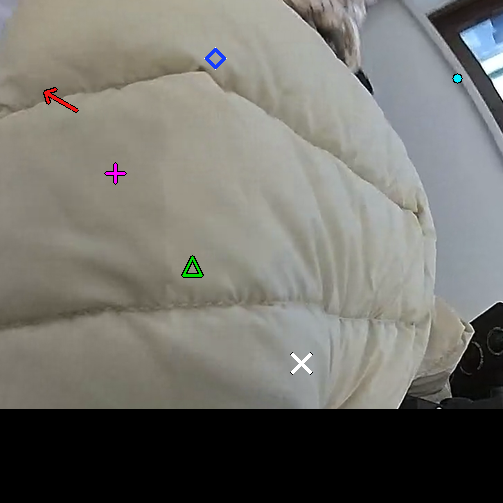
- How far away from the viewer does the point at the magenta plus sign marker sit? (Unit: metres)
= 0.078
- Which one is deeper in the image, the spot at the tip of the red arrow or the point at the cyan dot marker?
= point at the cyan dot marker
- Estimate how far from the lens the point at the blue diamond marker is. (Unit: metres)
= 0.095
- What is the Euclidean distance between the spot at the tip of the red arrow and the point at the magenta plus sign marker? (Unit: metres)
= 0.026
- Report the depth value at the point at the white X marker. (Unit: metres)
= 0.092
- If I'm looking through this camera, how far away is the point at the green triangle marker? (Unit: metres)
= 0.079
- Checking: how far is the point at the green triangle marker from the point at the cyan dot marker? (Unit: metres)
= 1.376
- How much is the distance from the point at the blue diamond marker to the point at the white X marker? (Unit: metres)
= 0.072
